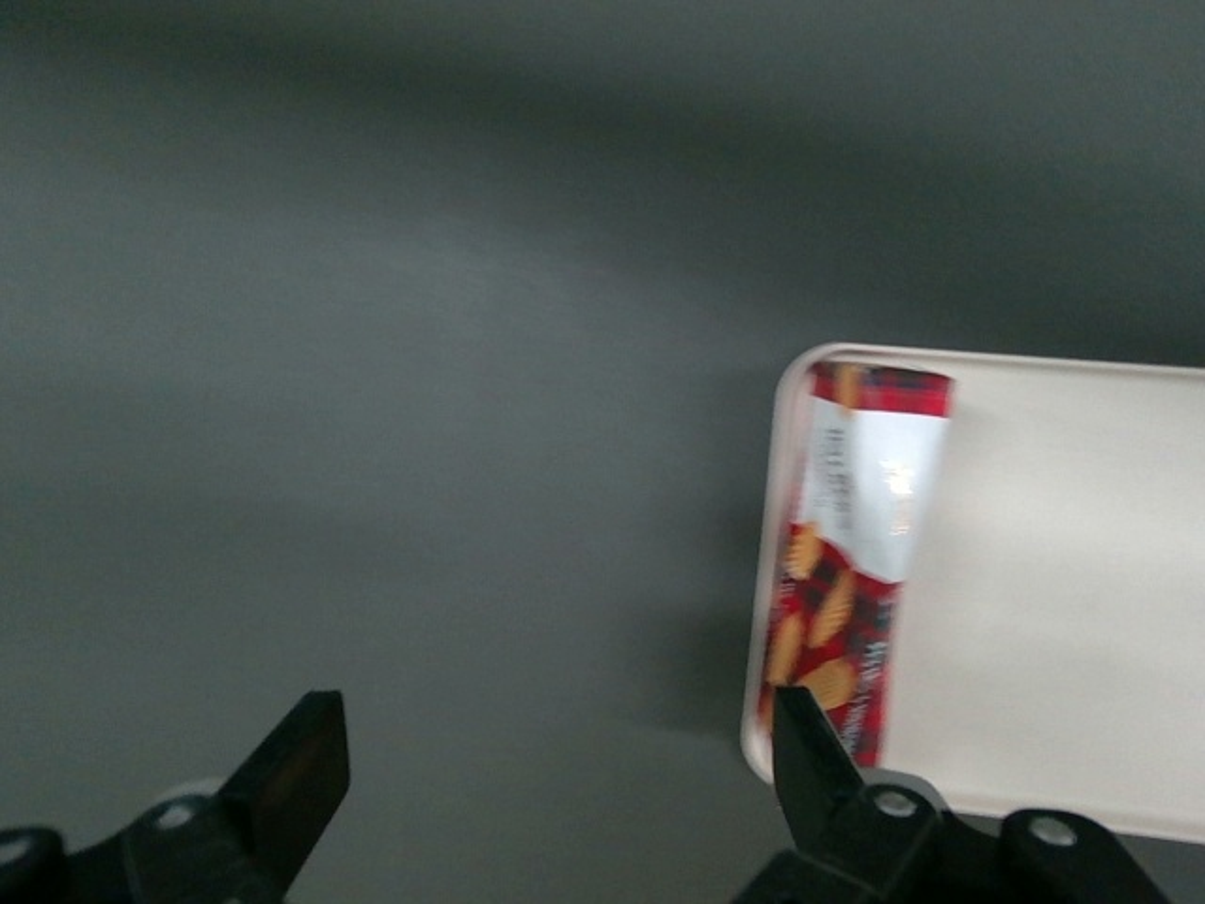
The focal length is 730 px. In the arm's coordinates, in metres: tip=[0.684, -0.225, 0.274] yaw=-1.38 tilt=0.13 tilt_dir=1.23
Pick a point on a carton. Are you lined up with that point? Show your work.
Carton: at (851, 547)
Where the gripper would land: (634, 504)
Gap right in the image ≈ 0.114 m
Gap up in the image ≈ -0.013 m
Image right, in the arm's axes = (cos(yaw), sin(yaw)) = (cos(-1.38), sin(-1.38)) = (0.190, -0.982)
Image up, in the arm's axes = (-sin(yaw), cos(yaw)) = (0.982, 0.190)
Move = gap right * image right + gap up * image up = 0.114 * (0.190, -0.982) + (-0.013) * (0.982, 0.190) = (0.009, -0.114) m
Target = tip + move = (0.684, -0.225) + (0.009, -0.114) = (0.693, -0.339) m
Length of the move = sqrt(0.009^2 + (-0.114)^2) = 0.114 m
Lined up (within 0.02 m)? 0.114 >= 0.02, so no
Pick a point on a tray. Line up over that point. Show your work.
Tray: at (1072, 565)
Where the gripper would land: (634, 504)
Gap right in the image ≈ 0.244 m
Gap up in the image ≈ -0.032 m
Image right, in the arm's axes = (cos(yaw), sin(yaw)) = (cos(-1.38), sin(-1.38)) = (0.190, -0.982)
Image up, in the arm's axes = (-sin(yaw), cos(yaw)) = (0.982, 0.190)
Move = gap right * image right + gap up * image up = 0.244 * (0.190, -0.982) + (-0.032) * (0.982, 0.190) = (0.015, -0.246) m
Target = tip + move = (0.684, -0.225) + (0.015, -0.246) = (0.699, -0.471) m
Length of the move = sqrt(0.015^2 + (-0.246)^2) = 0.246 m
Lined up before moving (within 0.02 m)? 0.246 >= 0.02, so no
